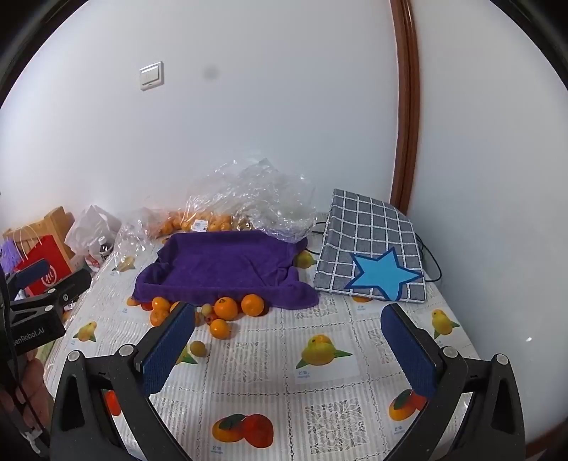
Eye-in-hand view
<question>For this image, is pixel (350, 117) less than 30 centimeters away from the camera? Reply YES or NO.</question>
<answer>NO</answer>
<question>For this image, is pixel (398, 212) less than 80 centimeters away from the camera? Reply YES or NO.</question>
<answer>YES</answer>
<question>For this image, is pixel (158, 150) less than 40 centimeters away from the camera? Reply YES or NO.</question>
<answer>NO</answer>
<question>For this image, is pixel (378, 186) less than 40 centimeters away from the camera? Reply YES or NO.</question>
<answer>NO</answer>
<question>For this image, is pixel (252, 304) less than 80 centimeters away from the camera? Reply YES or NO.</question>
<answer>YES</answer>
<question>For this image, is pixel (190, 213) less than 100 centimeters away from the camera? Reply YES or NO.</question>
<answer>YES</answer>
